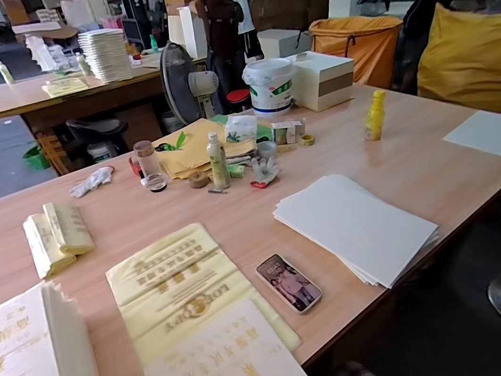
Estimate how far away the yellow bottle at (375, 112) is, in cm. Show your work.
Edge pixels: (379, 89), (372, 140)
Actual size across the line of sight ≈ 21.5 cm
Apparent size = √((379 - 372)² + (140 - 89)²) = 51 px
Focal length ≈ 280 px
Depth = focal length × actual size / apparent size = 280 × 21.5 / 51 = 118.0 cm
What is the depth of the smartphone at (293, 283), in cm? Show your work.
Edge pixels: (264, 260), (313, 305)
Actual size across the line of sight ≈ 16.7 cm
Apparent size = √((313 - 264)² + (305 - 260)²) = 67 px
Depth = focal length × actual size / apparent size = 280 × 16.7 / 67 = 69.8 cm
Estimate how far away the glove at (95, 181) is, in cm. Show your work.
Edge pixels: (70, 193), (114, 169)
Actual size across the line of sight ≈ 20.8 cm
Apparent size = √((114 - 70)² + (193 - 169)²) = 50 px
Depth = focal length × actual size / apparent size = 280 × 20.8 / 50 = 116.5 cm
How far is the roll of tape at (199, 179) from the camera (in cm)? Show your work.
Edge pixels: (188, 180), (210, 180)
Actual size across the line of sight ≈ 8.5 cm
Apparent size = 210 - 188 = 22 px
Depth = focal length × actual size / apparent size = 280 × 8.5 / 22 = 108.2 cm
